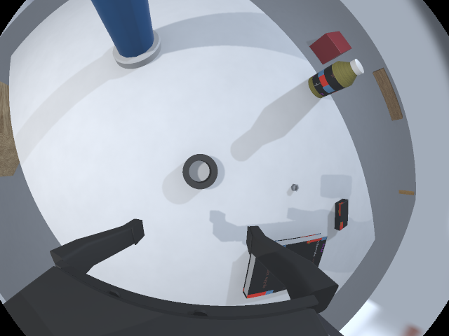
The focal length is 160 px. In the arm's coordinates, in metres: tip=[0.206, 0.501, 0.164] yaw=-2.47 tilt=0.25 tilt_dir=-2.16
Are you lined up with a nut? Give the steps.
Nut: at (296, 187)
Where the gripper would land: (188, 200)
Gap right in the image ≈ 0.198 m
Gap up in the image ≈ 0.015 m
Image right, in the arm's axes = (cos(yaw), sin(yaw)) = (cos(-2.47), sin(-2.47)) = (-0.783, -0.622)
Image up, in the arm's axes = (-sin(yaw), cos(yaw)) = (0.622, -0.783)
Move = gap right × image right + gap up × image up = 0.198 × (-0.783, -0.622) + 0.015 × (0.622, -0.783) = (-0.146, -0.135) m
Goal = tip + move = (0.206, 0.501) + (-0.146, -0.135) = (0.060, 0.366) m
Distance to move = √((-0.146)² + (-0.135)²) = 0.199 m
Lined up (within 0.02 m)? 0.199 ≥ 0.02, so no
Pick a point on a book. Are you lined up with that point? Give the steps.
Book: at (265, 280)
Where the gripper would land: (188, 200)
Gap right in the image ≈ 0.138 m
Gap up in the image ≈ -0.164 m
Image right, in the arm's axes = (cos(yaw), sin(yaw)) = (cos(-2.47), sin(-2.47)) = (-0.783, -0.622)
Image up, in the arm's axes = (-sin(yaw), cos(yaw)) = (0.622, -0.783)
Move = gap right × image right + gap up × image up = 0.138 × (-0.783, -0.622) + (-0.164) × (0.622, -0.783) = (-0.210, 0.043) m
Goal = tip + move = (0.206, 0.501) + (-0.210, 0.043) = (-0.004, 0.544) m
Distance to move = √((-0.210)² + 0.043²) = 0.214 m
Lined up (within 0.02 m)? 0.214 ≥ 0.02, so no
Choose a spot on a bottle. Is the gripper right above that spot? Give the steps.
Bottle: at (334, 78)
Where the gripper would land: (188, 200)
Gap right in the image ≈ 0.252 m
Gap up in the image ≈ 0.229 m
Image right, in the arm's axes = (cos(yaw), sin(yaw)) = (cos(-2.47), sin(-2.47)) = (-0.783, -0.622)
Image up, in the arm's axes = (-sin(yaw), cos(yaw)) = (0.622, -0.783)
Move = gap right × image right + gap up × image up = 0.252 × (-0.783, -0.622) + 0.229 × (0.622, -0.783) = (-0.055, -0.336) m
Goal = tip + move = (0.206, 0.501) + (-0.055, -0.336) = (0.151, 0.165) m
Distance to move = √((-0.055)² + (-0.336)²) = 0.340 m
Lined up (within 0.02 m)? 0.340 ≥ 0.02, so no
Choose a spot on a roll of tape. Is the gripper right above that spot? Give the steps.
Roll of tape: at (212, 175)
Where the gripper would land: (188, 200)
Gap right in the image ≈ 0.035 m
Gap up in the image ≈ 0.040 m
Image right, in the arm's axes = (cos(yaw), sin(yaw)) = (cos(-2.47), sin(-2.47)) = (-0.783, -0.622)
Image up, in the arm's axes = (-sin(yaw), cos(yaw)) = (0.622, -0.783)
Move = gap right × image right + gap up × image up = 0.035 × (-0.783, -0.622) + 0.040 × (0.622, -0.783) = (-0.003, -0.053) m
Goal = tip + move = (0.206, 0.501) + (-0.003, -0.053) = (0.203, 0.448) m
Distance to move = √((-0.003)² + (-0.053)²) = 0.053 m
Lined up (within 0.02 m)? 0.053 ≥ 0.02, so no
